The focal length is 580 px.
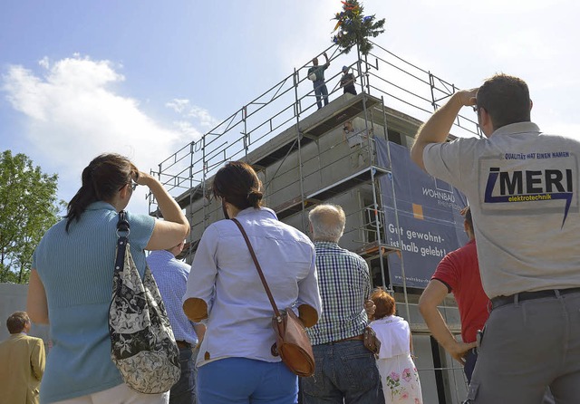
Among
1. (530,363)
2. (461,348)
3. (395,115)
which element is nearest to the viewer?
(530,363)

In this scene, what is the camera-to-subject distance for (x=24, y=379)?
596 centimetres

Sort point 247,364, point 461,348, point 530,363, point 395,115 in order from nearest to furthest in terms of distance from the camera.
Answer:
point 530,363
point 247,364
point 461,348
point 395,115

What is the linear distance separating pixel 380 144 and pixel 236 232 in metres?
10.5

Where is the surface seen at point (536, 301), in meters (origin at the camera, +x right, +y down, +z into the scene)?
(0.82, 0.33, 1.93)

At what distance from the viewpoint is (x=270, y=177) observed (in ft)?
51.5

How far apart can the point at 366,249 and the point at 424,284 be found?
1832mm

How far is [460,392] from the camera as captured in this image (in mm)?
13305

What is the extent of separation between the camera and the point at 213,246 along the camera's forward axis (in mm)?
2451

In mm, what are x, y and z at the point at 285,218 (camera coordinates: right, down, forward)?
(-126, 425, 14781)

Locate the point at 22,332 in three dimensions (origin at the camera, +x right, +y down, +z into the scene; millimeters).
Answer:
(-2814, 1376, 6133)

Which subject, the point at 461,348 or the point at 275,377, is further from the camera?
the point at 461,348

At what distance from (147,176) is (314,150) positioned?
12.2m

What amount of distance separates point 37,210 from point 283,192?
11.4m

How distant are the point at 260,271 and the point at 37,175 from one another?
22.2 meters

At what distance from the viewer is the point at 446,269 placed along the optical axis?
132 inches

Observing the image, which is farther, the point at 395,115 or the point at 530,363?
the point at 395,115

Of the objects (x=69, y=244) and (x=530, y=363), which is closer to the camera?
(x=530, y=363)

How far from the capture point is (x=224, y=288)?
242 centimetres

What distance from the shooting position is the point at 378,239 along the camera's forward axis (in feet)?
37.5

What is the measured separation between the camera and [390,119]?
1475 cm

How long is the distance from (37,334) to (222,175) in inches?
312

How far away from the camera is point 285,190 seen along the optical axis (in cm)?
1512
